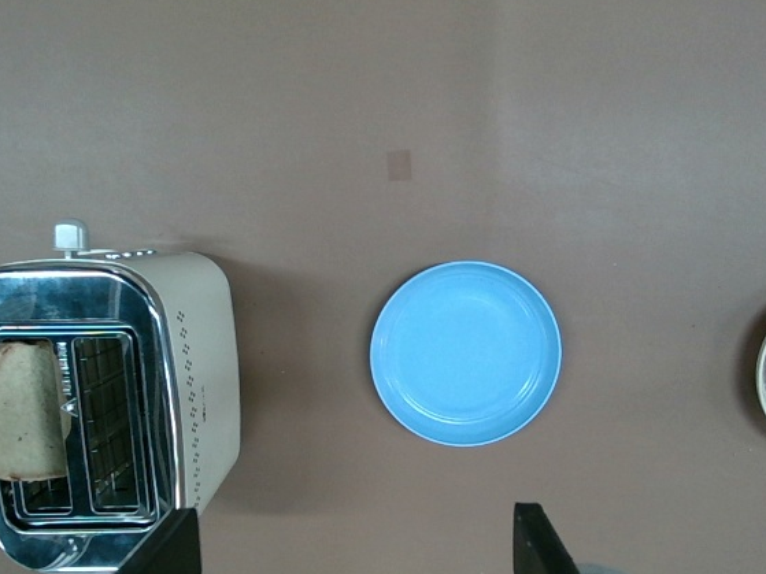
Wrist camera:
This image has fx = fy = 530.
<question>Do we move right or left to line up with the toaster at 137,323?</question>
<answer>Left.</answer>
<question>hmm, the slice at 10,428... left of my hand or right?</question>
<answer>Left.</answer>
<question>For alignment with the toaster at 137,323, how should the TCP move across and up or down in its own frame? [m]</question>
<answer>Left 0.174 m, up 0.038 m.</answer>
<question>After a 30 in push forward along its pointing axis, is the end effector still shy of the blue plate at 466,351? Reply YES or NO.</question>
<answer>NO.</answer>
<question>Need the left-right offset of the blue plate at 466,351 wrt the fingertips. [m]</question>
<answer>Right 0.087 m.</answer>
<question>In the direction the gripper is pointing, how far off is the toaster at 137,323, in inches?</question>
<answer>8.7 in.</answer>
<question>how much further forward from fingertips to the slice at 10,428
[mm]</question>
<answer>202 mm.</answer>
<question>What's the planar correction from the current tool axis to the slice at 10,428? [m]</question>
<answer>Left 0.259 m, down 0.034 m.</answer>
